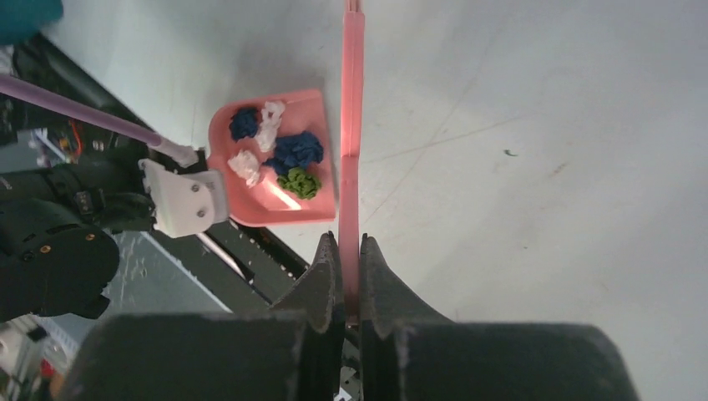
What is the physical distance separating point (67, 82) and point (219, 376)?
649 mm

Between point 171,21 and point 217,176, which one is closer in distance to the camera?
point 217,176

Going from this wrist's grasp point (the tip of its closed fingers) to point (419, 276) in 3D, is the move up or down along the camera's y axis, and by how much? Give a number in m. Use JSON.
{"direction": "down", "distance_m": 0.069}

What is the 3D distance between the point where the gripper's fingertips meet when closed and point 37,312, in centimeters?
19.1

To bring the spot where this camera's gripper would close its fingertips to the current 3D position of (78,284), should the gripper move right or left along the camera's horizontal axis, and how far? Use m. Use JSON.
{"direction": "left", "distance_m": 0.166}

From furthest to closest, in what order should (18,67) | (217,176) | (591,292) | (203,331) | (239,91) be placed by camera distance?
(18,67), (239,91), (591,292), (217,176), (203,331)

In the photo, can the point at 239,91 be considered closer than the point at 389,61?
No

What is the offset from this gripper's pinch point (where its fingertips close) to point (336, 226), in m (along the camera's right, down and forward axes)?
(-0.023, 0.014, 0.280)

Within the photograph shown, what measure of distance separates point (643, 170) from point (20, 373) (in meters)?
1.10

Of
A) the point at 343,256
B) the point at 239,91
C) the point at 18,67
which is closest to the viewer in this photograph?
the point at 343,256

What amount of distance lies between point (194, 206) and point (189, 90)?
0.24 meters

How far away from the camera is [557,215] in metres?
0.35

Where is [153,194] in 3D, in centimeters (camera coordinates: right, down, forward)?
(-16.2, -0.5, 28.4)

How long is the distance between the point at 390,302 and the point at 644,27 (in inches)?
13.59

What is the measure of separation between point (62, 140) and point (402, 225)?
0.52m

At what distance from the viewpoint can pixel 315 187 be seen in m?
0.41

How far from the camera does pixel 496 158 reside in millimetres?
350

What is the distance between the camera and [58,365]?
2.337ft

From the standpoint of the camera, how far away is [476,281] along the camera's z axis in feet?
1.28

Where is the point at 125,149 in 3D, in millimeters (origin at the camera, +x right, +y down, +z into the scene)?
(-191, -43, 294)

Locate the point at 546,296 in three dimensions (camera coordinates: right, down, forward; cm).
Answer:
(19.6, 9.9, 37.0)

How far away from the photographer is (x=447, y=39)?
33.6 cm

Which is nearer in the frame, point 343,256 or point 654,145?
point 343,256

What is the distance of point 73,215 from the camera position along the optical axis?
0.729ft

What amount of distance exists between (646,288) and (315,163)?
0.35m

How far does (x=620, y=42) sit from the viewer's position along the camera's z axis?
0.968 ft

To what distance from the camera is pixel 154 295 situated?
563 millimetres
